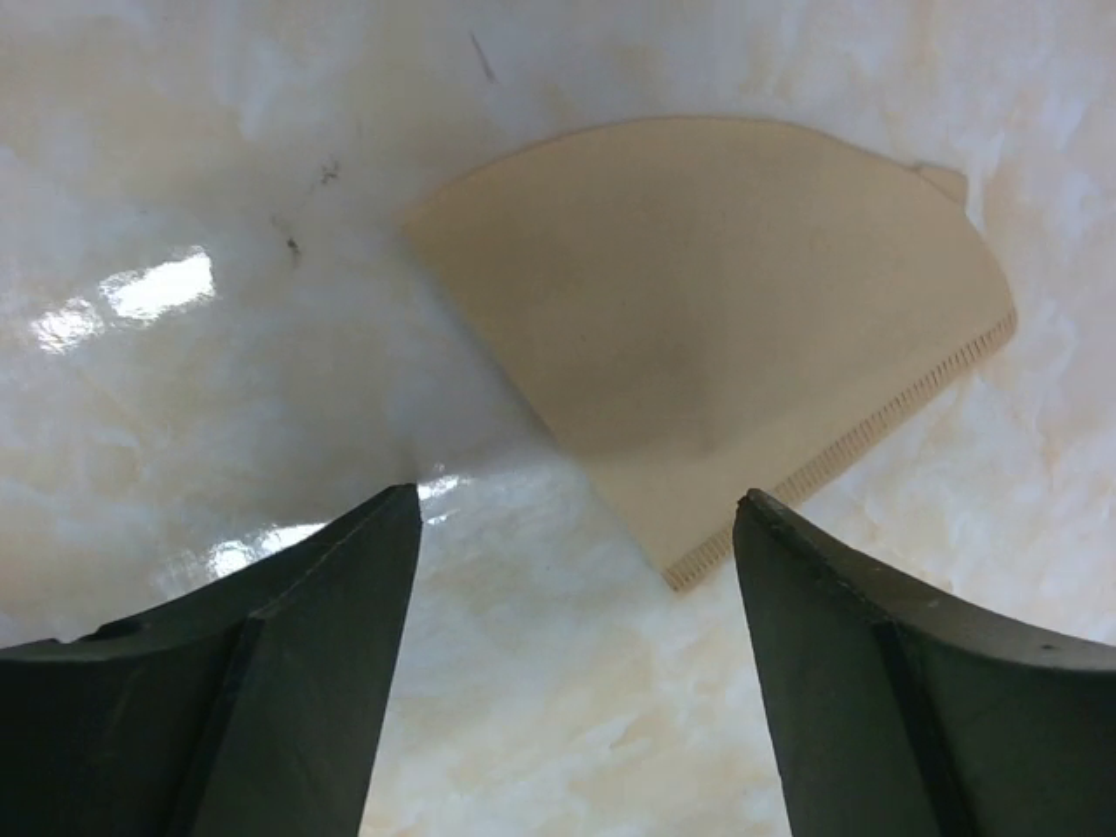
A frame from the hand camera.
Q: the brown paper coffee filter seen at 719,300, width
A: 93 mm
